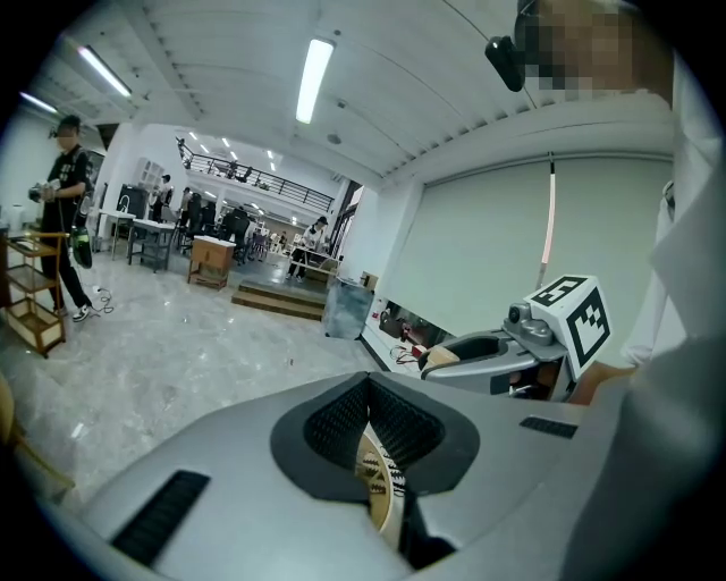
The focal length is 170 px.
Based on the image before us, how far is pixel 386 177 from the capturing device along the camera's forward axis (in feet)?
9.412

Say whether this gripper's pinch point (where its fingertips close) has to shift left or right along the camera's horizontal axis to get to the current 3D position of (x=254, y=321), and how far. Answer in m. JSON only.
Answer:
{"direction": "left", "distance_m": 1.382}

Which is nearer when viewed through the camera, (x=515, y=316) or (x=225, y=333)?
(x=515, y=316)

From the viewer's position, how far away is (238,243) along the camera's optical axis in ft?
9.830

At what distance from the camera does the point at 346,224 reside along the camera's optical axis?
4.744 meters

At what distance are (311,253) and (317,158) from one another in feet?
5.952

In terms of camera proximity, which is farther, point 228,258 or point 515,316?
point 228,258

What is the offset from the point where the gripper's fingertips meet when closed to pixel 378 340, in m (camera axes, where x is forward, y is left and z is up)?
(2.020, -0.160, -0.618)

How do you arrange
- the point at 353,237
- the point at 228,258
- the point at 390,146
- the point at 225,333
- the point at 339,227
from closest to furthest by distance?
the point at 225,333 → the point at 390,146 → the point at 228,258 → the point at 353,237 → the point at 339,227

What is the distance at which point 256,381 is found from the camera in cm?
108.5

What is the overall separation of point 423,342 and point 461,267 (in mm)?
897

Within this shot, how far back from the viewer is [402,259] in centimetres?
238.2

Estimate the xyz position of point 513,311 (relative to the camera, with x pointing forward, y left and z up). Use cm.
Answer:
(15.5, -16.5, -2.6)

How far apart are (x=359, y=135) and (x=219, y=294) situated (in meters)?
3.133

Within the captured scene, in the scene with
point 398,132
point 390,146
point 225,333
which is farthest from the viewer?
point 390,146

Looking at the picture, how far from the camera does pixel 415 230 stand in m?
2.269

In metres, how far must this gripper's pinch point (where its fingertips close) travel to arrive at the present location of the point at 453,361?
0.089

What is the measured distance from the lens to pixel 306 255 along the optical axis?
338.3 cm

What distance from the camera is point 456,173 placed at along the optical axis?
5.831 feet

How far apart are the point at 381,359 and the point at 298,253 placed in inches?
106.03

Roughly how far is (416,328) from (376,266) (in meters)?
1.146

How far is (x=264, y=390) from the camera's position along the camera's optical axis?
3.415 feet

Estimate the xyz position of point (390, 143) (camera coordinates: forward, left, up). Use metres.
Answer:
(2.000, -0.365, 2.068)

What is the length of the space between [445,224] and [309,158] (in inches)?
100.46

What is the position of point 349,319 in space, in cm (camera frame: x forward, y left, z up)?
(235.7, 21.1, -43.2)

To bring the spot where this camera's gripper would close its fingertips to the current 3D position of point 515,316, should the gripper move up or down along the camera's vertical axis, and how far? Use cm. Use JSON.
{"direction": "up", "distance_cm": 2.3}

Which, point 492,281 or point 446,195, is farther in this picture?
point 446,195
